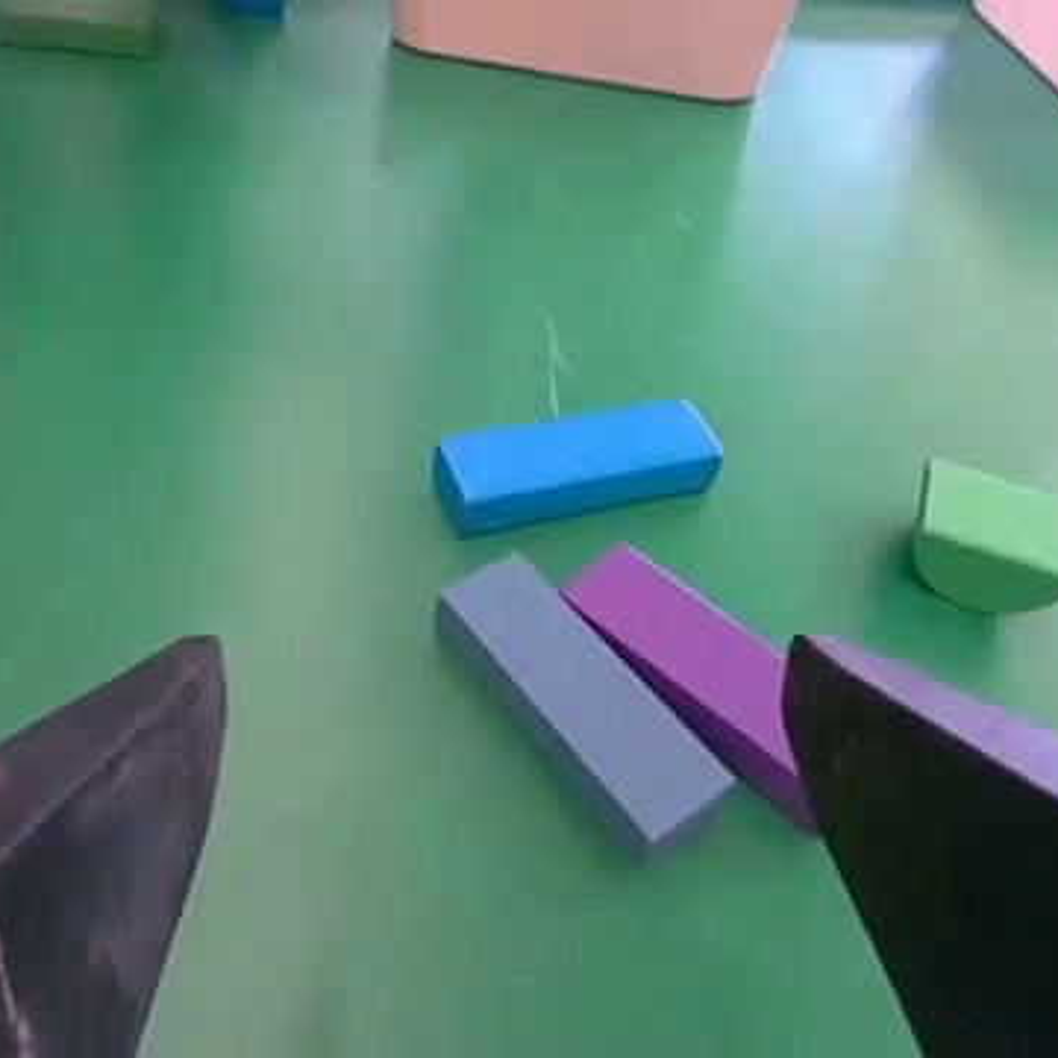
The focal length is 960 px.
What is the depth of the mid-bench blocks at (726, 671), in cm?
22.3
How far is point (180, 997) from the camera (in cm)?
17.3
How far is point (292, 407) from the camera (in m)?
0.282
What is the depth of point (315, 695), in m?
0.218
